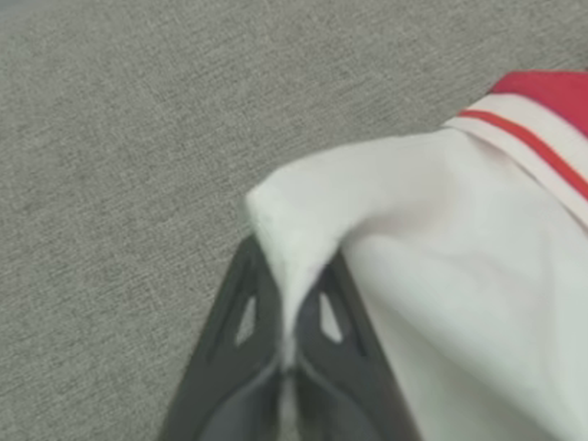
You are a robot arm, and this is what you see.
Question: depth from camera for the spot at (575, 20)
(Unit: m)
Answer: 0.224 m

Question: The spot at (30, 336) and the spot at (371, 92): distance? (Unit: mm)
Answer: 126 mm

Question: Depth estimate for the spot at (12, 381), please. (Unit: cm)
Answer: 19.0 cm

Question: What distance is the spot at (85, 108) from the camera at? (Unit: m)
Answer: 0.235 m

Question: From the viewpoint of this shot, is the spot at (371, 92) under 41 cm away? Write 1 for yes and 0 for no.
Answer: 1

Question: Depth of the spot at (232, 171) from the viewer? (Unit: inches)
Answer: 8.4 in

